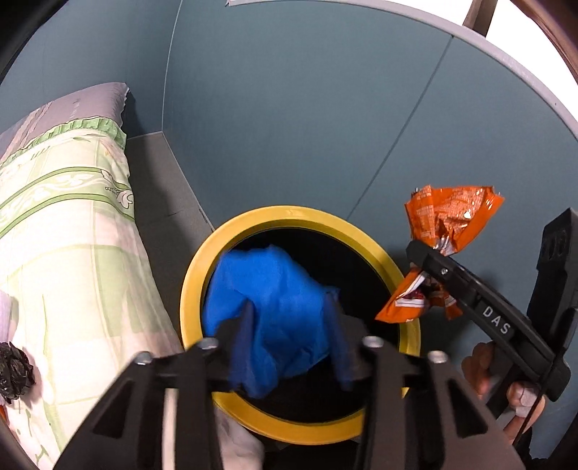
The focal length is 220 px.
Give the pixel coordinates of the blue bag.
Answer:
(275, 304)

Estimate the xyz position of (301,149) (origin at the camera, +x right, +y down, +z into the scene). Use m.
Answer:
(0.023, -0.181, 0.384)

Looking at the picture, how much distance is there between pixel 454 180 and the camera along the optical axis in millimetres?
205

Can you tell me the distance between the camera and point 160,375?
0.062m

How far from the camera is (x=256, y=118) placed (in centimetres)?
45.1

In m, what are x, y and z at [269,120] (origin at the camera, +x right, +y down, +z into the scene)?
(-0.043, -0.271, 0.421)

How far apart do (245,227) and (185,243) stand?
0.700 metres

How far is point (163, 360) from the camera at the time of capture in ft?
0.230

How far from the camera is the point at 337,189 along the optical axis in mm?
357

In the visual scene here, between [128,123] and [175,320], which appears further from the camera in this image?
[128,123]

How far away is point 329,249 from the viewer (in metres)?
0.308

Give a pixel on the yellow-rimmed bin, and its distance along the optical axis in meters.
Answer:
[383, 253], 0.283 meters

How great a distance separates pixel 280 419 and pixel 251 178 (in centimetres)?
52.2

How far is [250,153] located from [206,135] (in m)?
0.310

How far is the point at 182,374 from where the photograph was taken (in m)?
0.058

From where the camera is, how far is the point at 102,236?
8.38 inches

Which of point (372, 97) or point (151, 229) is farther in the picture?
point (151, 229)

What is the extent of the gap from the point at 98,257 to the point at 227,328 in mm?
221

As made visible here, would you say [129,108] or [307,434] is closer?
[307,434]
